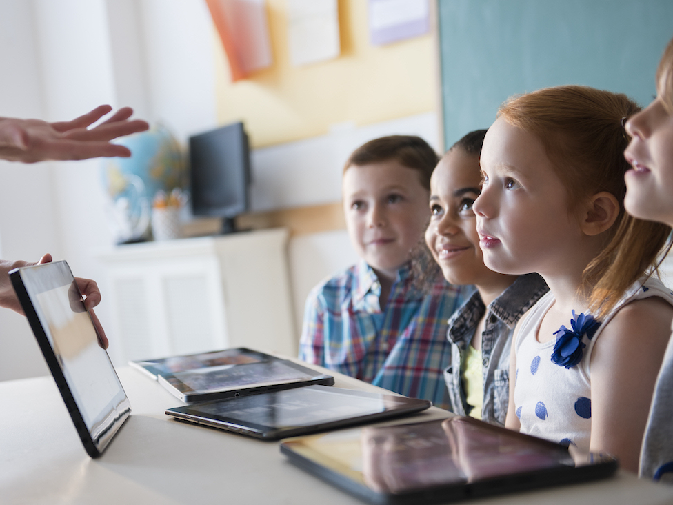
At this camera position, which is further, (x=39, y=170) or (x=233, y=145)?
(x=39, y=170)

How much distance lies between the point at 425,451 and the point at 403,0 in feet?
7.39

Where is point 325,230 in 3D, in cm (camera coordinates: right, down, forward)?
(-5, -9, 294)

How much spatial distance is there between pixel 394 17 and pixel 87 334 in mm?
2063

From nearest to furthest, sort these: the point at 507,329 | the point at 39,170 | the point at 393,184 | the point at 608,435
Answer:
the point at 608,435, the point at 507,329, the point at 393,184, the point at 39,170

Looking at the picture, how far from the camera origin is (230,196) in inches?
122

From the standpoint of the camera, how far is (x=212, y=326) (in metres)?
2.97

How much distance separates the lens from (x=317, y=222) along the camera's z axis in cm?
298

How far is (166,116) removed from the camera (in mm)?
3698

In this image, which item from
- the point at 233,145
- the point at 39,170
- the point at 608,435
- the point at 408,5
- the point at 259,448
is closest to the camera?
the point at 259,448

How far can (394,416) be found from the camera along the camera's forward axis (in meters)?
0.66

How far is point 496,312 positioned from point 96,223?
130 inches

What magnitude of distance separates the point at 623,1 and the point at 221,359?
1.37m

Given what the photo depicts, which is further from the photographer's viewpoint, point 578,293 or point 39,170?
point 39,170

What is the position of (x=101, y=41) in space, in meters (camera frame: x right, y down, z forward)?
(-1.25, -1.12, 3.69)

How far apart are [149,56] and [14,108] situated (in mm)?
915

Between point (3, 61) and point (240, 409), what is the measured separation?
394 cm

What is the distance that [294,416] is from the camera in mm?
674

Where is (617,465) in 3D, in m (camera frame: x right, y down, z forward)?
(0.19, 0.15, 0.49)

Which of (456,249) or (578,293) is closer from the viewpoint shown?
(578,293)

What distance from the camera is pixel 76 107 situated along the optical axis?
12.9 ft

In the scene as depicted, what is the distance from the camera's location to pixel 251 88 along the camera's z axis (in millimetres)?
3227

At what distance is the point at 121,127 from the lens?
886 mm
